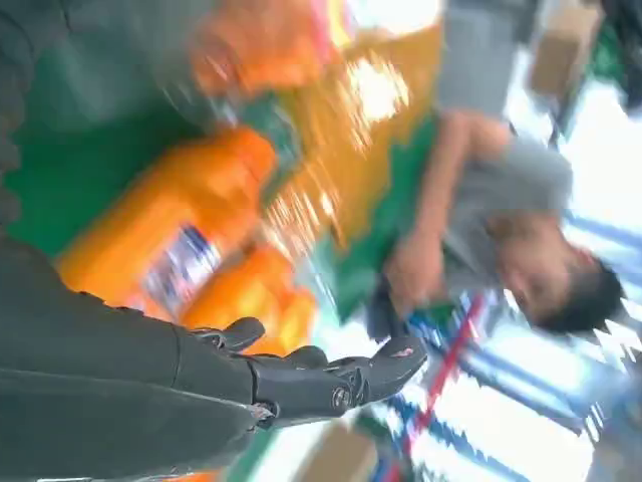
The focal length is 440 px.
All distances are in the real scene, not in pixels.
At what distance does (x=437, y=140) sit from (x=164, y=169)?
640mm

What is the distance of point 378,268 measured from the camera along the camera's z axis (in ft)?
2.836

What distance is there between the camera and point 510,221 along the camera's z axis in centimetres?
87.8

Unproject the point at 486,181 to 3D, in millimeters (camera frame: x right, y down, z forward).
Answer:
(333, -121, 878)

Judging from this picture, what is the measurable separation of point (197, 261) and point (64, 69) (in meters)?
0.129

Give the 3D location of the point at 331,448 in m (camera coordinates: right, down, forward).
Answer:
(0.025, 0.508, 1.052)

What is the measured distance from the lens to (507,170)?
848 mm

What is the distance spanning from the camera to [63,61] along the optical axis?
8.88 inches

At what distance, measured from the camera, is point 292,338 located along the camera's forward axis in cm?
45.9

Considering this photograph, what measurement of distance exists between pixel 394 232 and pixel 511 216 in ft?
0.800

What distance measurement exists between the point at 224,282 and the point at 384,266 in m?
0.563

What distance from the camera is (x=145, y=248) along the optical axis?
9.60 inches

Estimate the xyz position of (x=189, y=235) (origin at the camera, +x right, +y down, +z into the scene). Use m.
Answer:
(-0.081, -0.003, 0.265)

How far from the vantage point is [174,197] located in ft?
0.843

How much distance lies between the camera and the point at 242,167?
288mm

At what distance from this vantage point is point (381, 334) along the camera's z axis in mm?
1017

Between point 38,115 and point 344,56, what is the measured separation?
0.302 meters

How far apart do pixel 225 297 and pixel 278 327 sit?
78 mm
